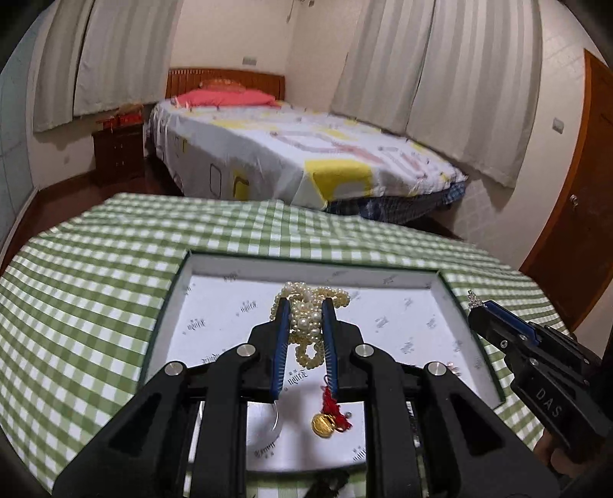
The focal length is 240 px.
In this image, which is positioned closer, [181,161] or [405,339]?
[405,339]

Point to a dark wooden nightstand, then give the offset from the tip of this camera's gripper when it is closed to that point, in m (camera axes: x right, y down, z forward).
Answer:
[119, 149], offset (-1.488, -0.811, 1.185)

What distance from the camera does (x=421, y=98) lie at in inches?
52.29

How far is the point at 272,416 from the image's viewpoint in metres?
0.152

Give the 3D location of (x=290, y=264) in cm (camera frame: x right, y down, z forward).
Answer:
(-1.8, 2.0, 26.7)

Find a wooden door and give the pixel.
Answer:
(575, 215)

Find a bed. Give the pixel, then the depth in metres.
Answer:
(291, 153), 0.506 metres

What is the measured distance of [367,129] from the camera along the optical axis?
1.515 m

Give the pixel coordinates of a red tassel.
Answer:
[330, 405]

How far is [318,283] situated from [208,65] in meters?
2.530

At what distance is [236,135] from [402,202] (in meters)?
0.603

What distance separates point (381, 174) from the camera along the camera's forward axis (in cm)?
62.2

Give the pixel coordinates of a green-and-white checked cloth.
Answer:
(96, 276)

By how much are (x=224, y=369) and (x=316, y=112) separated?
91.51 inches

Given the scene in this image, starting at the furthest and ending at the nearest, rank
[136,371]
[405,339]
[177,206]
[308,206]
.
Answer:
[308,206] → [177,206] → [405,339] → [136,371]

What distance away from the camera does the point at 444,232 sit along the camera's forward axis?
1562 mm

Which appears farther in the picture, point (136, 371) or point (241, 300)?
point (241, 300)

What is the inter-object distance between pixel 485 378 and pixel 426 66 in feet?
6.239

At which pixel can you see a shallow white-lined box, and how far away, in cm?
(305, 266), 26.9 cm

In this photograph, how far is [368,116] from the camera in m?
1.666

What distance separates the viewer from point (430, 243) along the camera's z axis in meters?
0.478

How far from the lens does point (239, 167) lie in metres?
0.605

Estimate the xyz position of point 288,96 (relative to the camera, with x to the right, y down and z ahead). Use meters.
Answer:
(-0.212, -1.769, 2.356)
